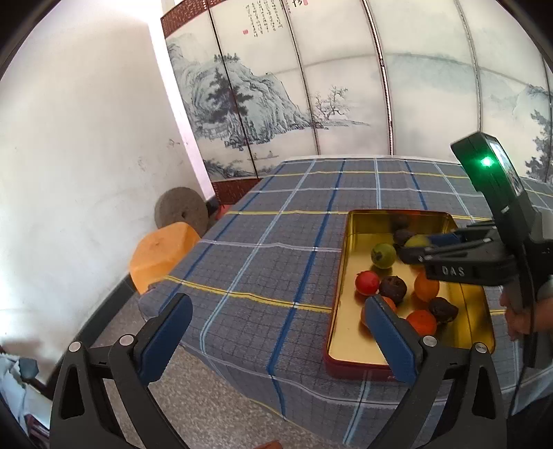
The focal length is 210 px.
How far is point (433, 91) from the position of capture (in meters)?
0.581

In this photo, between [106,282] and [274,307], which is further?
[106,282]

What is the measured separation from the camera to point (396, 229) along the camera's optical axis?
0.999ft

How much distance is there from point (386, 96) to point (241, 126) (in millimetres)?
952

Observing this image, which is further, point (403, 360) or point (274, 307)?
point (274, 307)

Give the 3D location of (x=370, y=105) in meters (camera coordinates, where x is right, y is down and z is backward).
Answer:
(0.443, -0.613, -0.805)

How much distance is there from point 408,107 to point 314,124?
568 mm

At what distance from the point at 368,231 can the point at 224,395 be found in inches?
32.07

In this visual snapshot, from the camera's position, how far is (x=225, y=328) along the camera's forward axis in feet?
0.809

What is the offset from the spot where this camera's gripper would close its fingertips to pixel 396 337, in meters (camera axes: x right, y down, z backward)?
(0.049, 0.008, 0.060)

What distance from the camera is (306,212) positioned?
0.427m

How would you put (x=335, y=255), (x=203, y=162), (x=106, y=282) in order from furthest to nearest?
(x=203, y=162) → (x=106, y=282) → (x=335, y=255)

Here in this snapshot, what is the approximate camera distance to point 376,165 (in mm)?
555

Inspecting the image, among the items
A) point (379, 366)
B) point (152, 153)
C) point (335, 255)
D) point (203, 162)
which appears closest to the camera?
point (379, 366)

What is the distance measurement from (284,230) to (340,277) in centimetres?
17.7

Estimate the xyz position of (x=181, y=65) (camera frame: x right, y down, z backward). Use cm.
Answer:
(-71.4, -126.4, -109.2)

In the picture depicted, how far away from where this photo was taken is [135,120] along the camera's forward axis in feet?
3.630

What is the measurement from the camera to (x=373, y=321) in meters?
0.096

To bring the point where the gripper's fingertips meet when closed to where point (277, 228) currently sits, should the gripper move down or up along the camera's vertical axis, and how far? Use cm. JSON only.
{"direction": "up", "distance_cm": 4.7}

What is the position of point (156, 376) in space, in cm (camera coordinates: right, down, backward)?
(-4.8, 5.7, -6.1)

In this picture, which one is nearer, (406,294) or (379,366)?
(379,366)

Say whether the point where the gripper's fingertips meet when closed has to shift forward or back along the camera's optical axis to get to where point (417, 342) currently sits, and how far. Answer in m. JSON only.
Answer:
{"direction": "back", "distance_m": 0.069}

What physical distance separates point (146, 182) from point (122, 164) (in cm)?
23.4

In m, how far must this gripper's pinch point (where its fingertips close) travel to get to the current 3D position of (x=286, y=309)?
0.138

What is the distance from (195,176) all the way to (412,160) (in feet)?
5.383

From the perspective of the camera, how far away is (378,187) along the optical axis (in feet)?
1.472

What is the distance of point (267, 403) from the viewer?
0.742 ft
